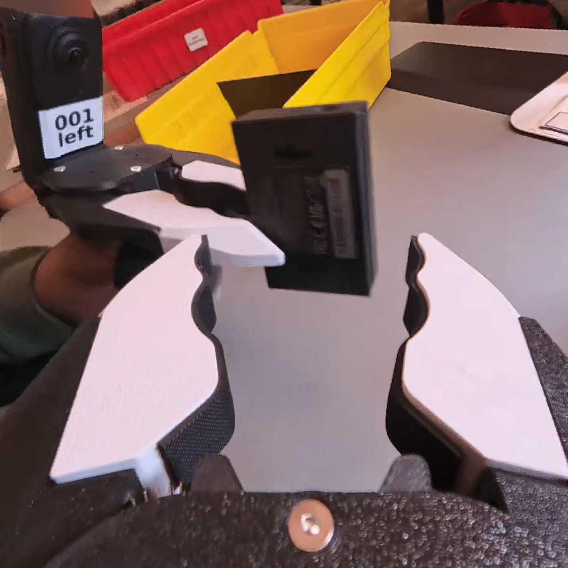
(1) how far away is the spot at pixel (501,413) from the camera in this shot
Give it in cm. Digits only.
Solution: 6.7
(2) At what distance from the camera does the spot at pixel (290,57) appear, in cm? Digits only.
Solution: 56.1
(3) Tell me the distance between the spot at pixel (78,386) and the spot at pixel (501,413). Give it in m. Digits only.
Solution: 0.079
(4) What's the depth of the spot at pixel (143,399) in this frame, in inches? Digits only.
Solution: 2.9
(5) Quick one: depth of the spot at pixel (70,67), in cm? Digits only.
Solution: 19.6
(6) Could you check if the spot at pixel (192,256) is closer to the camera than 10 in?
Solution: yes
